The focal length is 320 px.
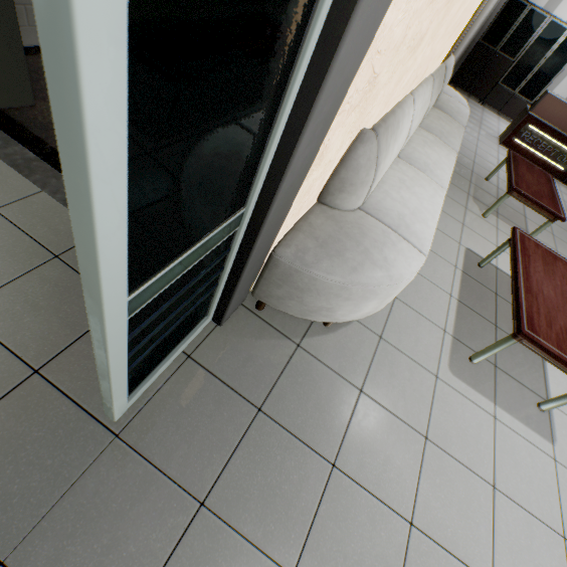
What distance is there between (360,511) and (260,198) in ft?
5.43

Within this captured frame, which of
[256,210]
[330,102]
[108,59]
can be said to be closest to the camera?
[108,59]

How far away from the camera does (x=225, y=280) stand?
172cm

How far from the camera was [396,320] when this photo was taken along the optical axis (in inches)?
104

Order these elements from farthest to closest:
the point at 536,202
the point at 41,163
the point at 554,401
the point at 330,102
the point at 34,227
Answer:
the point at 536,202, the point at 554,401, the point at 41,163, the point at 34,227, the point at 330,102

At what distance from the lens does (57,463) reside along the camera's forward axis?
140cm

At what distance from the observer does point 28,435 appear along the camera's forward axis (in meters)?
1.42

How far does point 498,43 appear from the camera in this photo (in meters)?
8.13

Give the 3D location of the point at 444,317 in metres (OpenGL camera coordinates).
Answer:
(1.44, -0.29, -2.88)

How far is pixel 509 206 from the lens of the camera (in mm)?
5052

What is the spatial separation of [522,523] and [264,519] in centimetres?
163

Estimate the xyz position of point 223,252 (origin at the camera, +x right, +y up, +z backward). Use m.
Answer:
(-0.27, 0.14, -1.46)

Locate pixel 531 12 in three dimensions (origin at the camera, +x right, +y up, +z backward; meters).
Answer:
(6.05, 6.63, -7.53)

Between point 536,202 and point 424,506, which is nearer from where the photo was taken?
point 424,506

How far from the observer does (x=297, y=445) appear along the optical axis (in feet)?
5.88

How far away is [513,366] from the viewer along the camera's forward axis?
2813 mm

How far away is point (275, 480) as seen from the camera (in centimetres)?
166

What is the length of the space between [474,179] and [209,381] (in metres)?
5.42

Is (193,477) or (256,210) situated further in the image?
(193,477)

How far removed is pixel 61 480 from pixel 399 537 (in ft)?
5.35

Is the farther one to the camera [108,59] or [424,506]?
[424,506]

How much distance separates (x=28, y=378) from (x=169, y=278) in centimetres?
104

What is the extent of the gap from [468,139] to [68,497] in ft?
26.3
